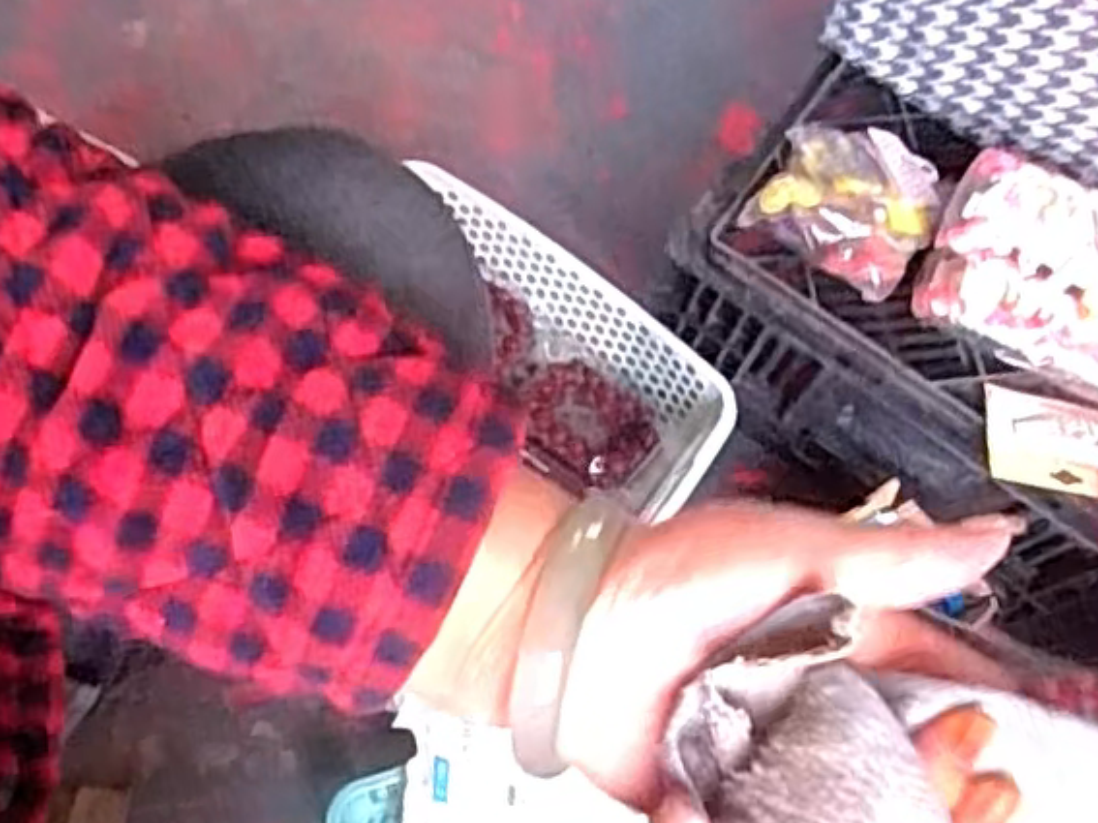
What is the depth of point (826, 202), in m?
0.663
